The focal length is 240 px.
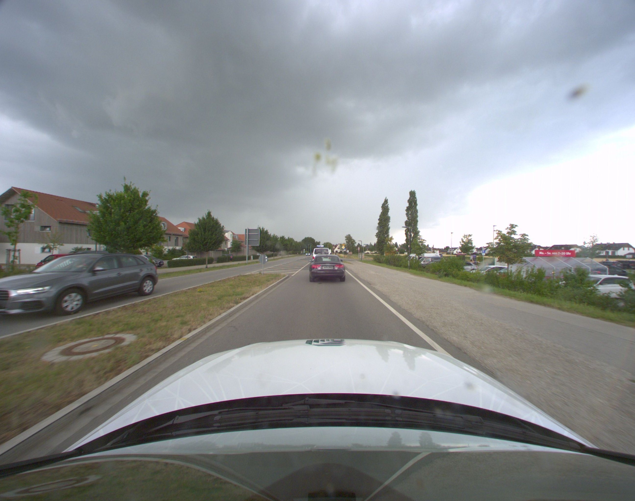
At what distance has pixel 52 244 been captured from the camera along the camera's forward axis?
31.9 metres

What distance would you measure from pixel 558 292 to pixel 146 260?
1771 cm

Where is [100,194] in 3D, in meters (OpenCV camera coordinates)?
(-15.24, -3.71, 16.38)

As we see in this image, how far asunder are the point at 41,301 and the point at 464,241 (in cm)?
6790

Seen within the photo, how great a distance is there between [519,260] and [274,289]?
16546 millimetres

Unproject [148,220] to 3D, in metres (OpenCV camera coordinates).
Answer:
(-12.58, -2.02, 17.18)

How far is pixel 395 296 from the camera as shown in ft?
27.4

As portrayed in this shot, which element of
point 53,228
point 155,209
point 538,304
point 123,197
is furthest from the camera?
point 53,228

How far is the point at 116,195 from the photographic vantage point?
16.7 m

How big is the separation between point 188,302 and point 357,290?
19.0 feet

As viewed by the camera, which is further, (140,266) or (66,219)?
(66,219)

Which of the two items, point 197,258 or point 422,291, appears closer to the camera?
point 422,291

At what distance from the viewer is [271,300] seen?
741 centimetres

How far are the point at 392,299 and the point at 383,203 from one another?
54.9m

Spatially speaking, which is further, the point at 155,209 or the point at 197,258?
the point at 197,258

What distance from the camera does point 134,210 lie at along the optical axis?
1688 cm

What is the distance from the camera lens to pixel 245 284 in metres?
10.7

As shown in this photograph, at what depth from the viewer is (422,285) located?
11915 mm

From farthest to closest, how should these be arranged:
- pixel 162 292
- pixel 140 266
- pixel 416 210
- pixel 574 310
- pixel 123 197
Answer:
pixel 416 210
pixel 123 197
pixel 162 292
pixel 140 266
pixel 574 310

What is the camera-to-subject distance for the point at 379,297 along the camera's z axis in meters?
7.66

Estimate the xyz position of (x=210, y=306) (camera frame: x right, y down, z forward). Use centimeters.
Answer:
(-290, 149, 620)

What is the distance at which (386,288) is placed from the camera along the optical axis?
10.1 m

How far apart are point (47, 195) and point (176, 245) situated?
23864 millimetres
